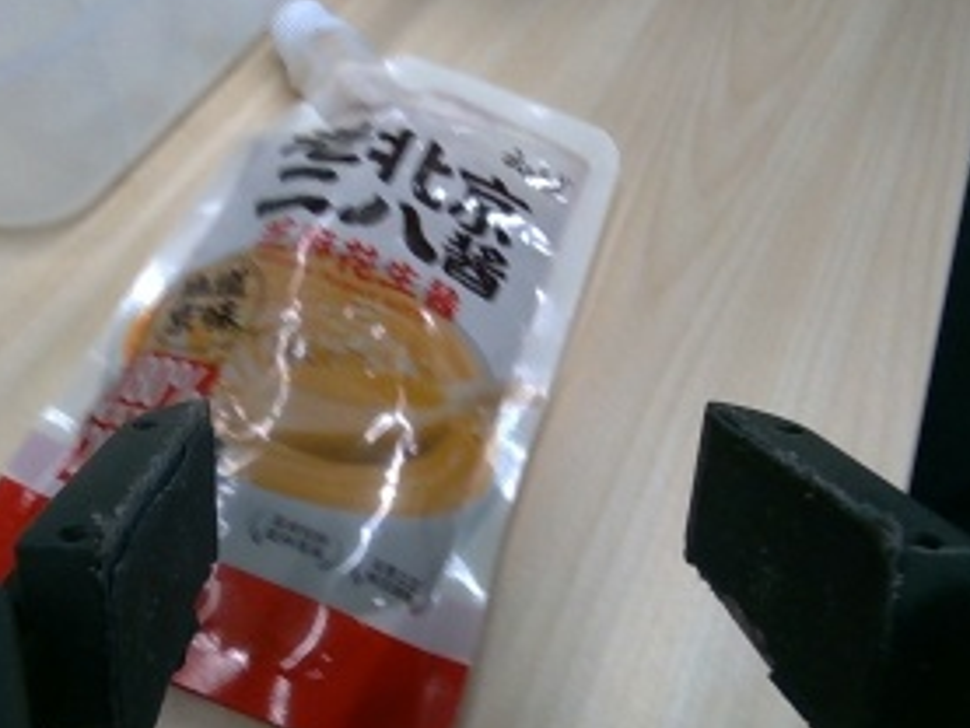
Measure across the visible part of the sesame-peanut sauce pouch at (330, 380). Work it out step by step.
True size ≈ 9.1 cm
Opposite edges: (131, 291), (523, 467)
Size in pixels = √((523 - 131)² + (467 - 291)²) = 430 px
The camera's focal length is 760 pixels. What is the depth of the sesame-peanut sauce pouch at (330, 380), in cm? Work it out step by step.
Distance = focal length · true size / size in pixels = 760 · 9.1 / 430 = 16.1 cm
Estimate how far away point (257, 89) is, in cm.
20.5
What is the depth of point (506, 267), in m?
0.170
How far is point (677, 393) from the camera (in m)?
0.174
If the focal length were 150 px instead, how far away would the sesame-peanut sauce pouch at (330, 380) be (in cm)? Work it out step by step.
Distance = focal length · true size / size in pixels = 150 · 9.1 / 430 = 3.2 cm
